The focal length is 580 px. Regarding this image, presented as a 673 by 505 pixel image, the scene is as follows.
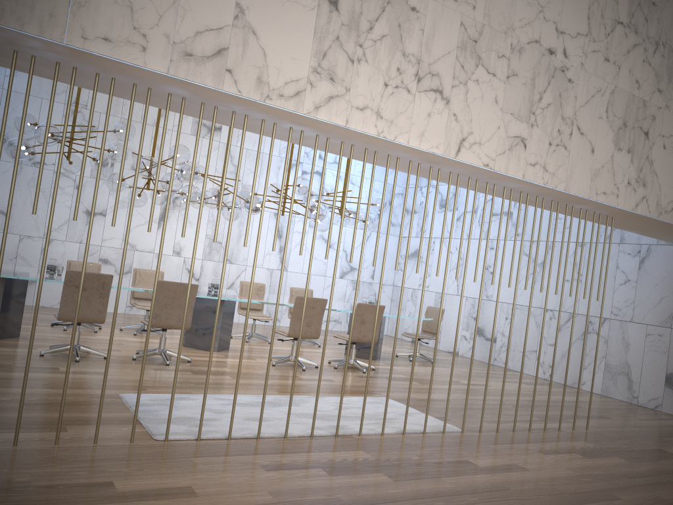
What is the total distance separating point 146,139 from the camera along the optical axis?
11497mm

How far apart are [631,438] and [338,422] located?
3721 mm

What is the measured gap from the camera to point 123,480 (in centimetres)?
339

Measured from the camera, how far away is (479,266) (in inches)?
483

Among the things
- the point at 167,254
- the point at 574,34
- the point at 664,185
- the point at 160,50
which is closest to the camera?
the point at 160,50

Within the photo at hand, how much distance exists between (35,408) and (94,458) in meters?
1.20

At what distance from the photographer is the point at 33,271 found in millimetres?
7648

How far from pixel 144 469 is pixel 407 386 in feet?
15.3

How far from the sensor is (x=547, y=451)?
213 inches

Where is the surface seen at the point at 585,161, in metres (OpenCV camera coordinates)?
(2.56, -0.94, 5.99)

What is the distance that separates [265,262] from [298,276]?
2.95 feet

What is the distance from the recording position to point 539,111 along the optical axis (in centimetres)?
561

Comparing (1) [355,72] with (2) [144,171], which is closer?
(1) [355,72]

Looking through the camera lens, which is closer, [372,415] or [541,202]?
[372,415]

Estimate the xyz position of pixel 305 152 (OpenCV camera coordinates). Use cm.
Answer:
(-70, -229, 1331)

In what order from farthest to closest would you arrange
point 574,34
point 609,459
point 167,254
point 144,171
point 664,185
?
point 167,254 > point 144,171 > point 664,185 > point 574,34 > point 609,459

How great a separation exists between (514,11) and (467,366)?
692cm

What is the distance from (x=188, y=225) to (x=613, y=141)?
329 inches

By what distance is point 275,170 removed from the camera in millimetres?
12945

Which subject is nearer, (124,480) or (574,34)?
(124,480)

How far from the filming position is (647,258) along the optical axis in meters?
9.18

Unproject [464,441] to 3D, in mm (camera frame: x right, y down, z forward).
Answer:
(1174, 1736, 5354)

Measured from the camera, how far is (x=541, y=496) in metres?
4.15
